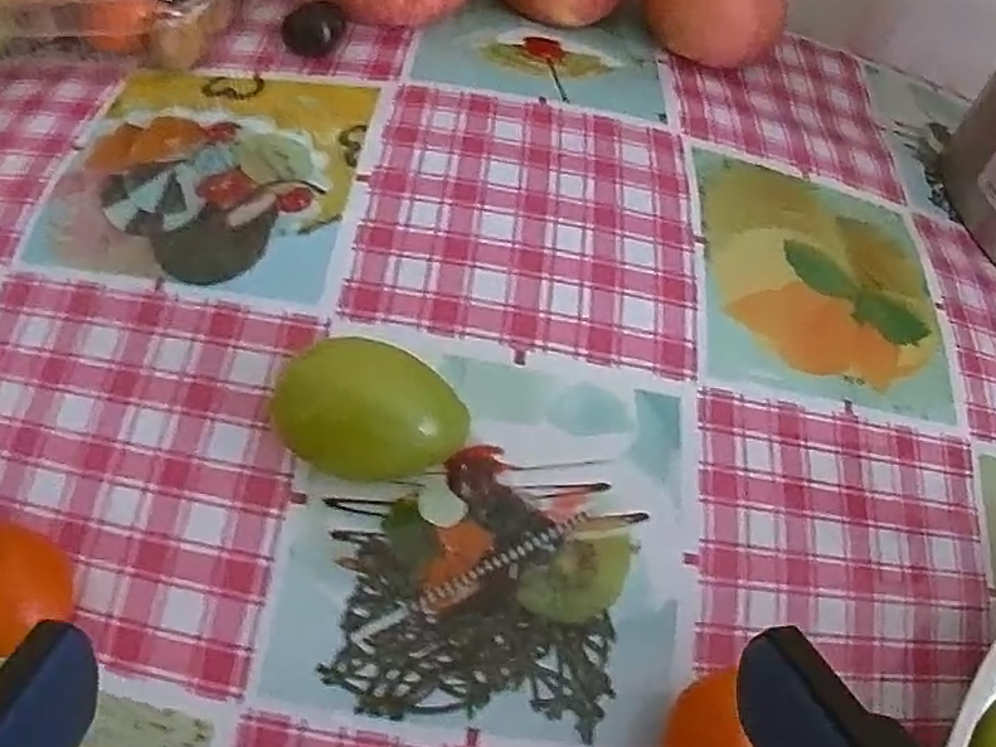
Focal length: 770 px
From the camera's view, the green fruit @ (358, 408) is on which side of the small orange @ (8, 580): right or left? Right.
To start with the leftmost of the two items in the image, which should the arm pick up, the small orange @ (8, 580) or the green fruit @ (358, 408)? The small orange.
